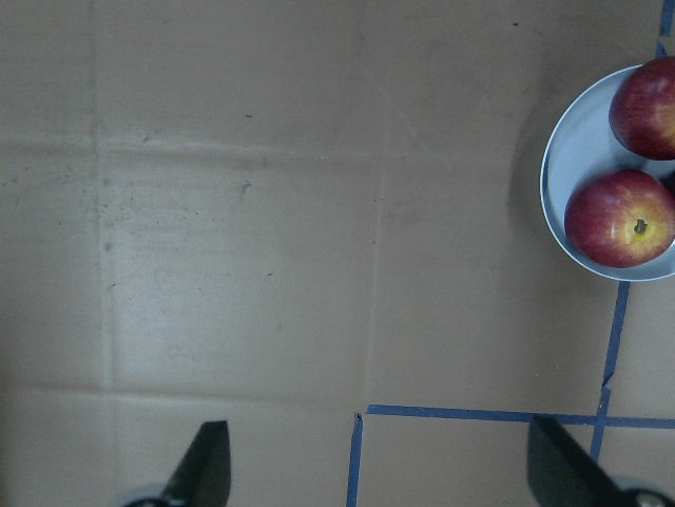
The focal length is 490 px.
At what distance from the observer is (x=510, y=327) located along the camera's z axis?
0.463m

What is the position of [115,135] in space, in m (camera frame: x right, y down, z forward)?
(-0.197, -0.105, 0.430)

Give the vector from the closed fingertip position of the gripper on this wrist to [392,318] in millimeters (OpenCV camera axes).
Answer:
(39, 2, 301)

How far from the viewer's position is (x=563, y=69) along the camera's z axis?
0.420 m

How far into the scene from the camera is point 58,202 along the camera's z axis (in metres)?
0.441

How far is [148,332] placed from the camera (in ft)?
1.522

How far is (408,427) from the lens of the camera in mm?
483

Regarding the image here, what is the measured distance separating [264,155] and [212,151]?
0.046 meters

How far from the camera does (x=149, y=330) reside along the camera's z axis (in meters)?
0.463

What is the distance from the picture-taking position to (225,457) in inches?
5.65

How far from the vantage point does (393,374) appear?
1.549 feet

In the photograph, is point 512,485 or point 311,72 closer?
point 311,72

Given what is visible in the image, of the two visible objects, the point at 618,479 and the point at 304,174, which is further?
the point at 618,479

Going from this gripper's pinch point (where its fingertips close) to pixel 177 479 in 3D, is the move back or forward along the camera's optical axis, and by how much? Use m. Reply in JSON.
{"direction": "back", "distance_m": 0.047}

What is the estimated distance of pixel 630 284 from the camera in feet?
1.495

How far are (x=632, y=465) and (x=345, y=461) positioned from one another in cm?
29.0

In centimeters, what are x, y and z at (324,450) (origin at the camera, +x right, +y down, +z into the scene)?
(-1.5, 19.5, 48.8)

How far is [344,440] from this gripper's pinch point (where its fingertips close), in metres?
0.349

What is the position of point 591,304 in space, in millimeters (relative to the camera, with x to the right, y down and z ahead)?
(237, 46, 459)

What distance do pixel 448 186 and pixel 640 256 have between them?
16.1cm

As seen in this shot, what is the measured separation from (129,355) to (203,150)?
0.682ft

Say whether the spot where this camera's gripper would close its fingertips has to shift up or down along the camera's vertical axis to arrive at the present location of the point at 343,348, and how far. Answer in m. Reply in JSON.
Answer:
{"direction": "down", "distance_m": 0.031}

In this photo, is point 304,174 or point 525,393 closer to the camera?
point 304,174

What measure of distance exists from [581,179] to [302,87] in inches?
10.14

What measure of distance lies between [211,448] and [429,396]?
379mm
